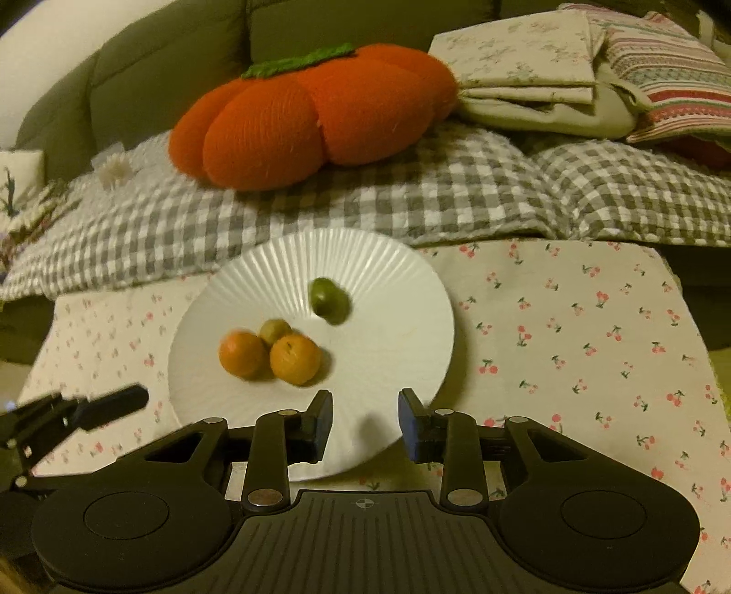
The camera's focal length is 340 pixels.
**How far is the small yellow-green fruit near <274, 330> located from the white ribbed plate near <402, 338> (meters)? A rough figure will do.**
0.10

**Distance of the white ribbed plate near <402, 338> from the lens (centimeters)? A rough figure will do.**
24

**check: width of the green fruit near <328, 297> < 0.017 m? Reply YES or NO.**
NO.

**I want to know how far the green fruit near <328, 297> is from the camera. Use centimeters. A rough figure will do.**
27

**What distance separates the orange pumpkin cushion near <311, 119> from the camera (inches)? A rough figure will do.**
11

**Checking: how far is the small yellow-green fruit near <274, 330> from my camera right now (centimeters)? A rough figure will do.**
26

